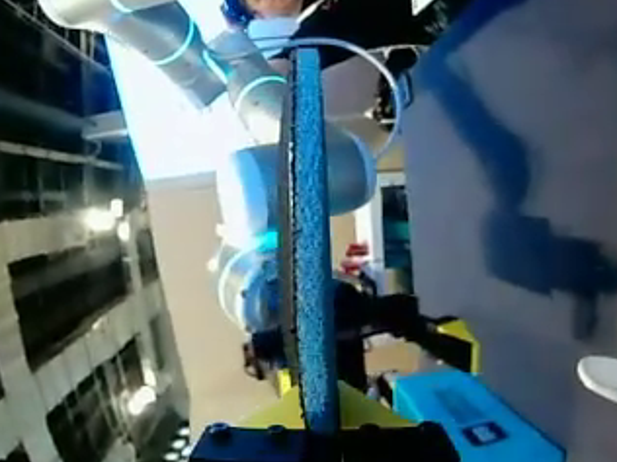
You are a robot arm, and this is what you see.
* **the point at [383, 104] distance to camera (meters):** 1.59
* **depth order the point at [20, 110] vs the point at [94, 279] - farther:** point at [94, 279]
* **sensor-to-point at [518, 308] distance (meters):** 0.53
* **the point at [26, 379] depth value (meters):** 3.68
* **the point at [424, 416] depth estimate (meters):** 0.58
